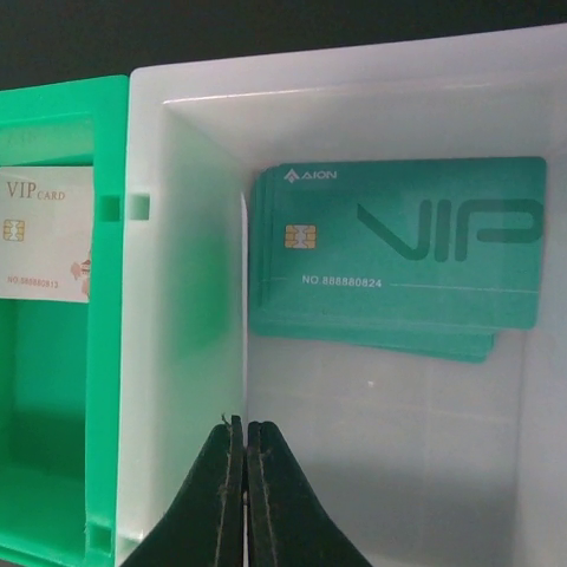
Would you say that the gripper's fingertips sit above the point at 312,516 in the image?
yes

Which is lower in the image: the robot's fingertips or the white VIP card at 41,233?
the robot's fingertips

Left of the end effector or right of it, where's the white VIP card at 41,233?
left

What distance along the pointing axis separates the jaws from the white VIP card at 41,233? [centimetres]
11.0

